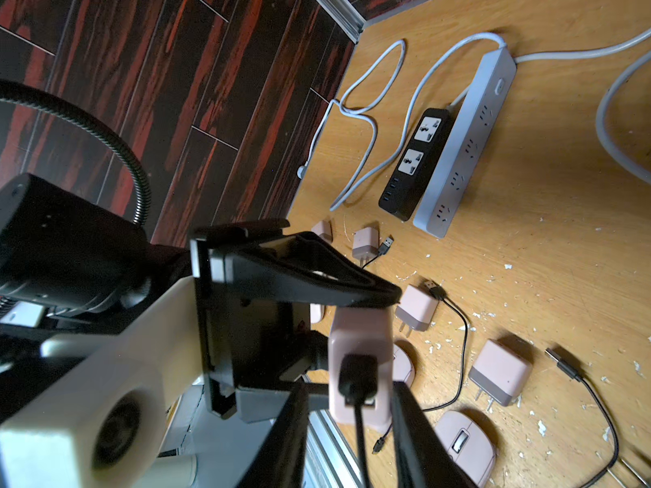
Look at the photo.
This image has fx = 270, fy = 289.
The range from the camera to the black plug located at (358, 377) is 10 centimeters.
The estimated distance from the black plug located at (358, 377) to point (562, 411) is 25 centimeters.
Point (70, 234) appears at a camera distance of 15 centimeters.
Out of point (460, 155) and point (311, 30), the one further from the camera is point (311, 30).
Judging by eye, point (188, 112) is 65 centimeters from the camera.
